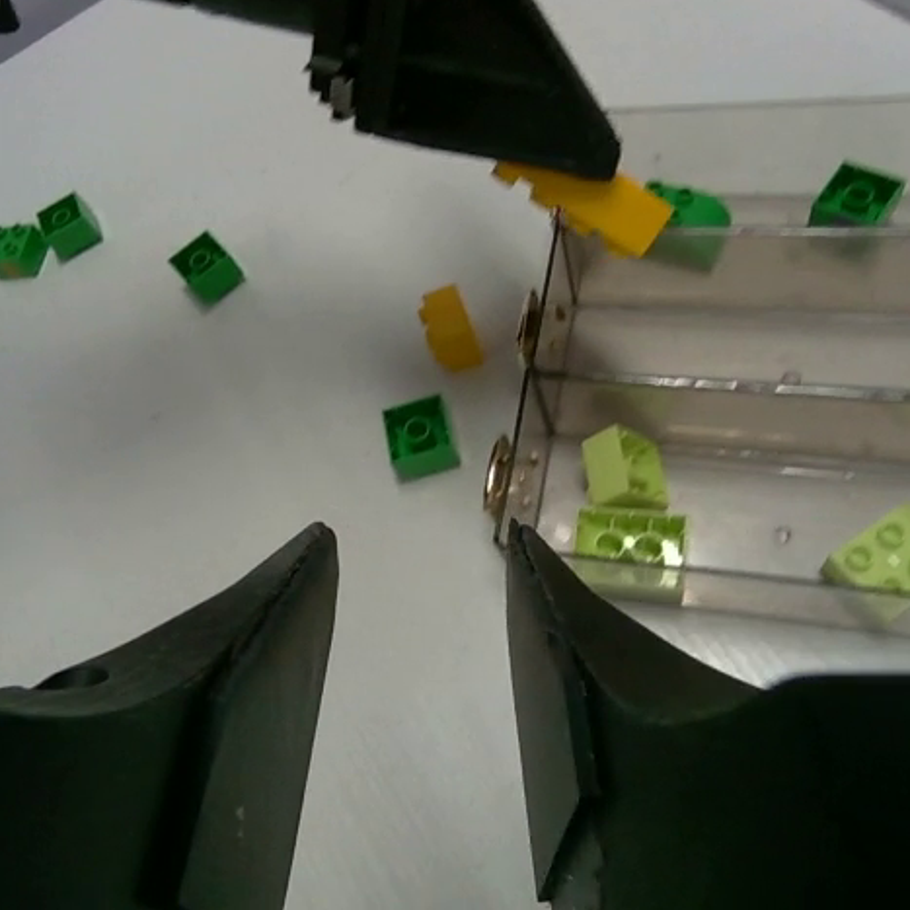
To reach the small green brick at [207, 269], the green lego at [419, 431] would have to move horizontally in the image, toward the left.
In image terms, the vertical direction the green lego at [419, 431] must move to reach the small green brick at [207, 269] is up.
